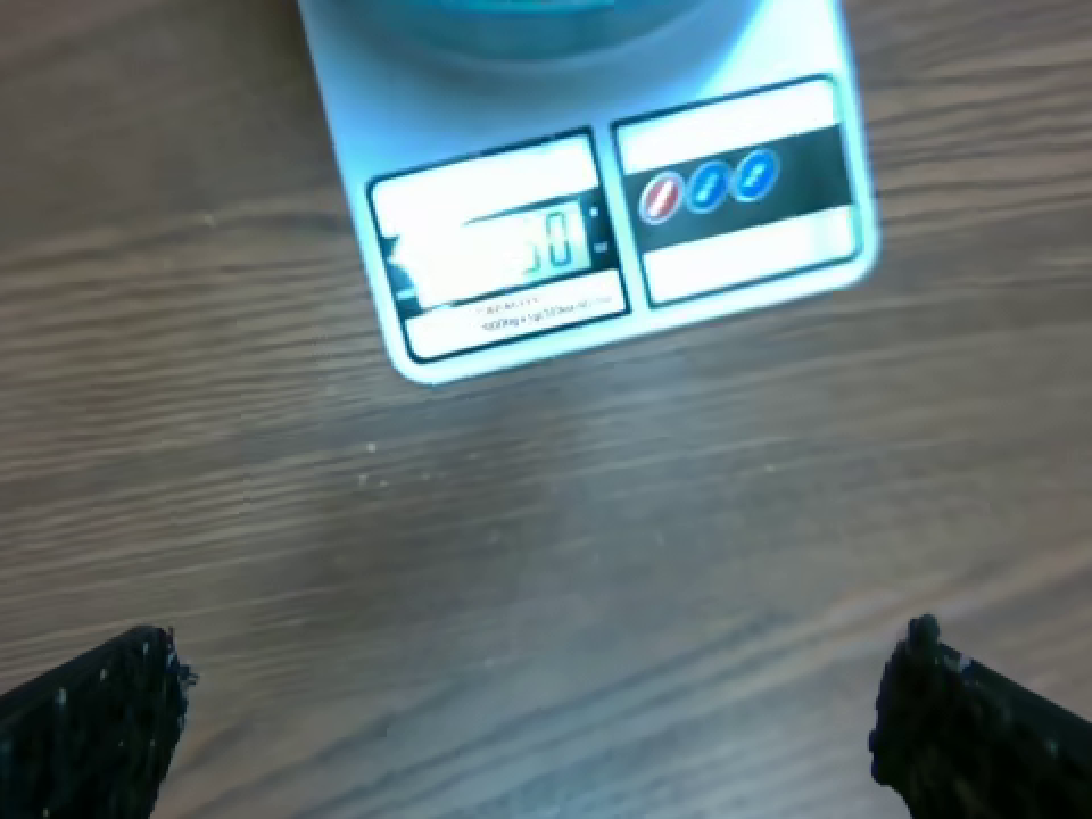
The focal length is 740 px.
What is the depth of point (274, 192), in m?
0.234
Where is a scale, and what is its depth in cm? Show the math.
Pixel: (604, 162)
Edges: (348, 197), (852, 77)
Size in the image = √((852 − 348)² + (197 − 77)²) = 518 px
Real size ≈ 15.2 cm
Distance from the camera = focal length × real size ÷ size in the image = 740 × 15.2 ÷ 518 = 21.7 cm
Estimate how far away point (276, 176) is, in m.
0.234
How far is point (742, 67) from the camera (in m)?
0.214
